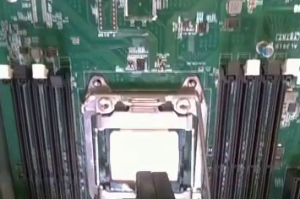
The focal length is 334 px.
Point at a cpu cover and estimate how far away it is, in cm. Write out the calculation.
Location: (141, 105)
Opposite edges: (84, 142), (205, 139)
Apparent size = √((205 - 84)² + (142 - 139)²) = 121 px
Physical size ≈ 7.5 cm
Distance from the camera = focal length · physical size / apparent size = 334 · 7.5 / 121 = 20.7 cm
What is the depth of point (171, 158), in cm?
20.5
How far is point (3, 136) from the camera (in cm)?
21.6
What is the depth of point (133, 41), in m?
0.189
